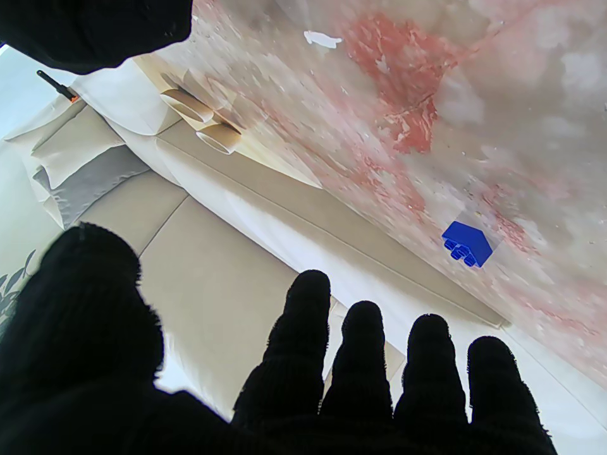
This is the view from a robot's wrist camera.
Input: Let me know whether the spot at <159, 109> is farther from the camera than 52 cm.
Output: yes
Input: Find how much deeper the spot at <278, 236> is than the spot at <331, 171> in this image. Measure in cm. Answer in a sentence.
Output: Along the optical axis, the spot at <278, 236> is offset behind the spot at <331, 171> by 12.3 cm.
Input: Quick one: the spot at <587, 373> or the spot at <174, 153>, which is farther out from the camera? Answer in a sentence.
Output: From the camera's viewpoint, the farther of the spot at <174, 153> and the spot at <587, 373> is the spot at <174, 153>.
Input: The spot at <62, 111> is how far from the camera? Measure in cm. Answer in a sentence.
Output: From where the picture was taken, the spot at <62, 111> is about 94.0 cm away.
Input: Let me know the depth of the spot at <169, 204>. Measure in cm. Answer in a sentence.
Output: Relative to the camera, the spot at <169, 204> sits at a depth of 68.1 cm.
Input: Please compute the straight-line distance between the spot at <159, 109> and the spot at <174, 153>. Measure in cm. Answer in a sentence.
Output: As the crow flies, the spot at <159, 109> to the spot at <174, 153> is 19.5 cm.
